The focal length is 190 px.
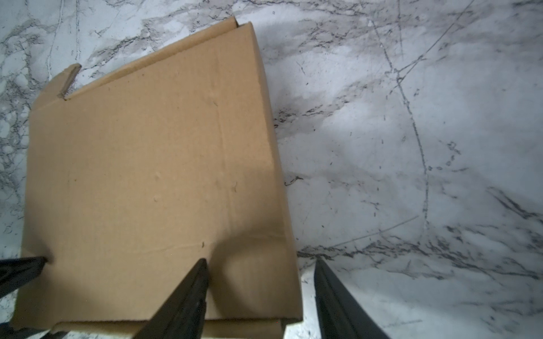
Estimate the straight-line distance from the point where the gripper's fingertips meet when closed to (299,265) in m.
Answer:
0.04

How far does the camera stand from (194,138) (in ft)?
0.38

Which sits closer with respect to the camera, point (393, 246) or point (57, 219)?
point (393, 246)

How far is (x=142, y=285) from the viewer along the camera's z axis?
11.0 centimetres

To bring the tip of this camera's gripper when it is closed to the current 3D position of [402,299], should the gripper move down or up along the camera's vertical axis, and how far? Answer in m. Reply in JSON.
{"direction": "down", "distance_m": 0.022}

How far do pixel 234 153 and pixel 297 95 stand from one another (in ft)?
0.24

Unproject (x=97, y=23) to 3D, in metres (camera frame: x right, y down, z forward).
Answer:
(-0.203, -0.160, 0.229)

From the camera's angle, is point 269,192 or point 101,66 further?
point 101,66

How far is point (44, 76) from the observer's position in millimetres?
245

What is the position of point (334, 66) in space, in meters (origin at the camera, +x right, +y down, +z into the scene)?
(0.051, -0.068, 0.140)

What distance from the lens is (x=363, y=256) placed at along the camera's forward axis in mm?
118

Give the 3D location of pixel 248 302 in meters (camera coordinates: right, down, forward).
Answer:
(-0.008, 0.061, 0.089)

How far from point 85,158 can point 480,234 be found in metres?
0.26

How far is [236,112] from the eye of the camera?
10.9cm

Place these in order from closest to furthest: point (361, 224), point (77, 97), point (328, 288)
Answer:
point (328, 288) < point (361, 224) < point (77, 97)

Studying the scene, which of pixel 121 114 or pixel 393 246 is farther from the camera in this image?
pixel 121 114

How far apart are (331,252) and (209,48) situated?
0.15 metres

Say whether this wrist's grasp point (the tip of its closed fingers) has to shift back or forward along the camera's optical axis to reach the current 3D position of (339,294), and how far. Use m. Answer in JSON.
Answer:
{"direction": "back", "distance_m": 0.025}

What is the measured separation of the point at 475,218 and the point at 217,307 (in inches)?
5.76

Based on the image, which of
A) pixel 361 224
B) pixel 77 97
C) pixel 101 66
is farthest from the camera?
pixel 101 66

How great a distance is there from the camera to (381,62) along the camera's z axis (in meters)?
0.13

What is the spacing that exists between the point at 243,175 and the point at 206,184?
0.075 feet

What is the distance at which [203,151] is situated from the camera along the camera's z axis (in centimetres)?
11.1

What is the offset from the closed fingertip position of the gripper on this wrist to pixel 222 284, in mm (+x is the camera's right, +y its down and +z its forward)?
(-22, 5, 0)

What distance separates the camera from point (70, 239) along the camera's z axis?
0.13 m

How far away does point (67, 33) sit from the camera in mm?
244

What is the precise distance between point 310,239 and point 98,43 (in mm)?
304
